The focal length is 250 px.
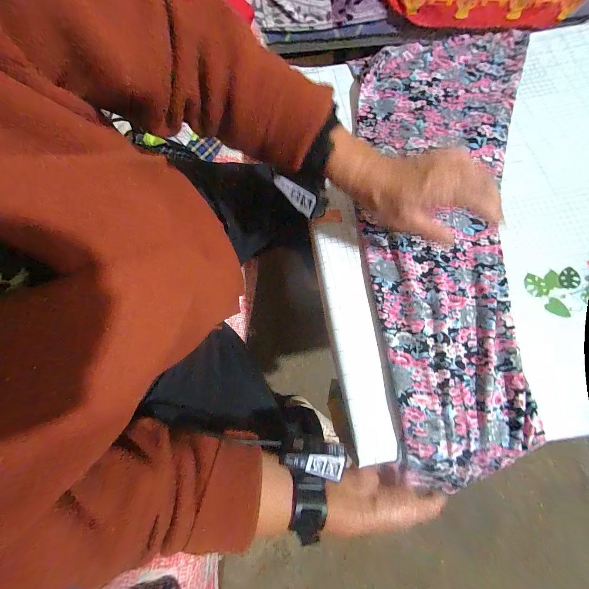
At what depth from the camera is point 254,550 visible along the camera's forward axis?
26.51 inches

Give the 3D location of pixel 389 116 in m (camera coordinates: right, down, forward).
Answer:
(0.143, -0.266, 0.371)

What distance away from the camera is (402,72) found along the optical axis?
1.265 feet

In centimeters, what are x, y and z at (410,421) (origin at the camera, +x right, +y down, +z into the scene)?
(12.3, 13.6, 26.4)

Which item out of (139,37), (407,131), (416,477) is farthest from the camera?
(407,131)

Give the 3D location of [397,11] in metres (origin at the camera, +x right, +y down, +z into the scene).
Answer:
(0.328, -0.906, 0.793)

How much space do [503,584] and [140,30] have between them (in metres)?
1.155

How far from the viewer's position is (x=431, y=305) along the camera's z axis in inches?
11.65

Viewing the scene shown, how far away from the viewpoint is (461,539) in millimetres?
656

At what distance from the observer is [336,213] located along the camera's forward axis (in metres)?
0.351

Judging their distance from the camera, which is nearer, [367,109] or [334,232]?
[334,232]

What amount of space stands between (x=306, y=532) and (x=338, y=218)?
0.368 metres

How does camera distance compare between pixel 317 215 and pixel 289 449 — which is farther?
pixel 317 215

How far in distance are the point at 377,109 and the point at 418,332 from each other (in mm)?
340

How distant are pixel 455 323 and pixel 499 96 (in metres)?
0.357

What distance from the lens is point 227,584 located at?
65.8cm

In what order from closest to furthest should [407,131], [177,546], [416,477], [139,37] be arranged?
1. [139,37]
2. [177,546]
3. [416,477]
4. [407,131]

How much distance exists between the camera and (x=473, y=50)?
15.39 inches

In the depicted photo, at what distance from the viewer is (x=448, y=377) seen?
271 millimetres

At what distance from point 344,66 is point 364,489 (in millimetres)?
619

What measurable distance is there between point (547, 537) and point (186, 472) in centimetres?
91.5

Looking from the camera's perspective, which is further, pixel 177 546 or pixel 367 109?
pixel 367 109

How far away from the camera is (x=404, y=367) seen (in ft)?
0.924
